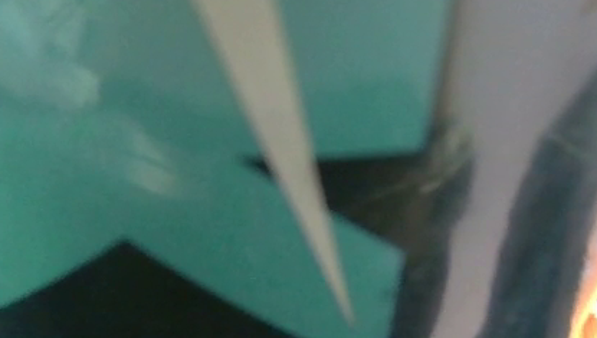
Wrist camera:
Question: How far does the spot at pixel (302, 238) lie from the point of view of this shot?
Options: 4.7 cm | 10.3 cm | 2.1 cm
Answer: 4.7 cm

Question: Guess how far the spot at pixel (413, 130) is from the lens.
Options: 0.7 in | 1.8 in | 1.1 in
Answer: 1.8 in

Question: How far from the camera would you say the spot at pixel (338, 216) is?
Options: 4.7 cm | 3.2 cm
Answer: 4.7 cm

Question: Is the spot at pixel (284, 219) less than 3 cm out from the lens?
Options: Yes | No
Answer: No

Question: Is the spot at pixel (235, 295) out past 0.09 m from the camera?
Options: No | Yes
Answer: No

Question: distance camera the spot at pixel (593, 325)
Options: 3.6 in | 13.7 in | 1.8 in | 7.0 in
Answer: 13.7 in

